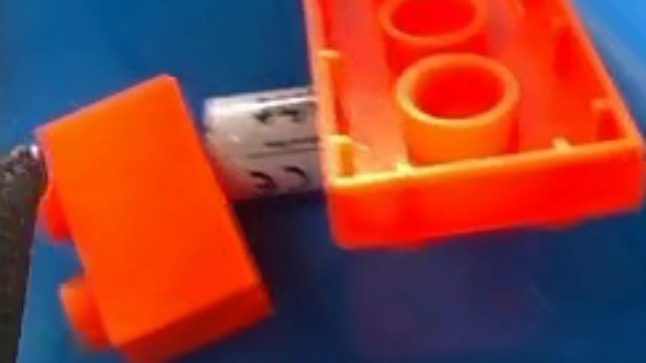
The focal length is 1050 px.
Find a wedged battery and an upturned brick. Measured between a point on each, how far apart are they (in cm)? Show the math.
Wedged battery: pixel (260, 144), depth ≈ 13.8 cm
Upturned brick: pixel (456, 64), depth ≈ 12.3 cm
Difference in the image plane ≈ 2.5 cm
Depth difference = 13.8 - 12.3 = 1.5 cm
Distance = √(difference in the image plane² + depth difference²) = √(2.5² + 1.5²) = 2.9 cm
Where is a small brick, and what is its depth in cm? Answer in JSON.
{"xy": [152, 223], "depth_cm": 13.0}
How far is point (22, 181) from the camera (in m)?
0.097
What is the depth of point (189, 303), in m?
0.126
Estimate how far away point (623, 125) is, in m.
0.113
